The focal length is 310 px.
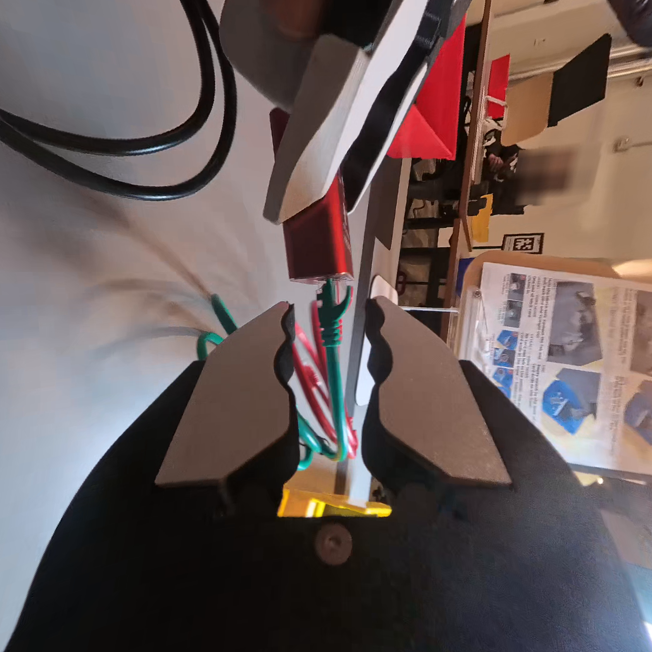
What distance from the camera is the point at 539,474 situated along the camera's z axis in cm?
6.2

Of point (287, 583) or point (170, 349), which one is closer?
point (287, 583)

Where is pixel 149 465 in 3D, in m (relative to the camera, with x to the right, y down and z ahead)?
(-0.037, 0.029, 0.066)

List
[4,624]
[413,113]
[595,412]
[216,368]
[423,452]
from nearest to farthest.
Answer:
[423,452] < [216,368] < [4,624] < [413,113] < [595,412]

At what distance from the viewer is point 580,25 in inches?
141.72

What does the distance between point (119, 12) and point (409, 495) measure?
9.74 inches

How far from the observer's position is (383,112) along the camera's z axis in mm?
150

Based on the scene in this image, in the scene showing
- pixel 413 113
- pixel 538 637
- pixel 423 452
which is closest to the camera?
pixel 538 637

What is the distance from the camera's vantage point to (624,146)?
3637mm

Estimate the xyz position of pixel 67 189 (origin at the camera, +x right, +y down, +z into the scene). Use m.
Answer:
(-0.122, -0.064, 0.151)

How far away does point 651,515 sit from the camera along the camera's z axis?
3202 mm

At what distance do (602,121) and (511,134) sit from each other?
11.233ft

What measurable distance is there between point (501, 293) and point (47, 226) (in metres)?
0.511

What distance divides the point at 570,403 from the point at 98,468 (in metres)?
0.574

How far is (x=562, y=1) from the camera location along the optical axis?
3.480 m

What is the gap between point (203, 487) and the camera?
0.204 ft

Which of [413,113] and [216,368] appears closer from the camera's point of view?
[216,368]

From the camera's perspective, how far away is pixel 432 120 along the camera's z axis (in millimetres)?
496

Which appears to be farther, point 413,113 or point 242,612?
point 413,113

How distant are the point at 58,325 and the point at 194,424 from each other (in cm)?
12.7

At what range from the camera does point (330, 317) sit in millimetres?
127

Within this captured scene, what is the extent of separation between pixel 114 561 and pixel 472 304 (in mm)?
490

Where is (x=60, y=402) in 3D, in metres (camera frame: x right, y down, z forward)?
(-0.130, 0.038, 0.157)
